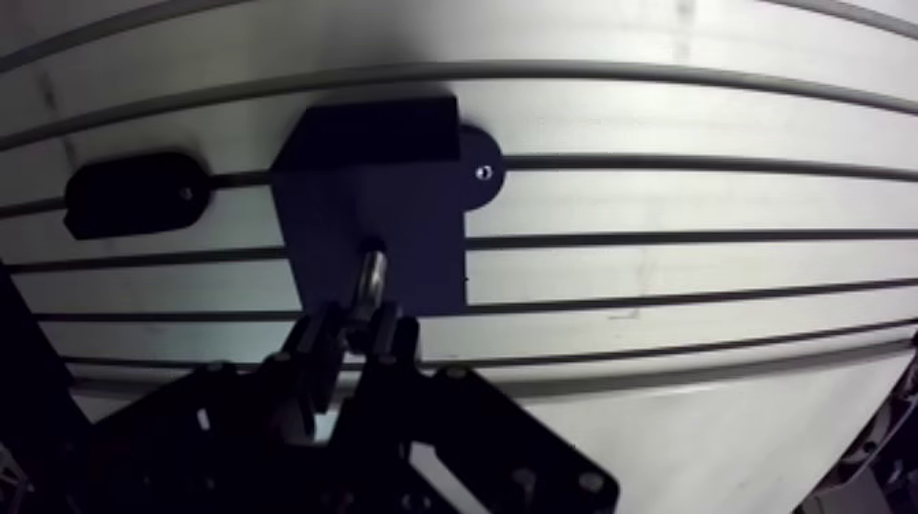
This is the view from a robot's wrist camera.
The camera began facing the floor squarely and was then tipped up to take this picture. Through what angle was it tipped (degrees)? 37
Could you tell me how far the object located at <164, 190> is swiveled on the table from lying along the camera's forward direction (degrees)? 89
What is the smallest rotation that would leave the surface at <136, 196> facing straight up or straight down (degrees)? 14
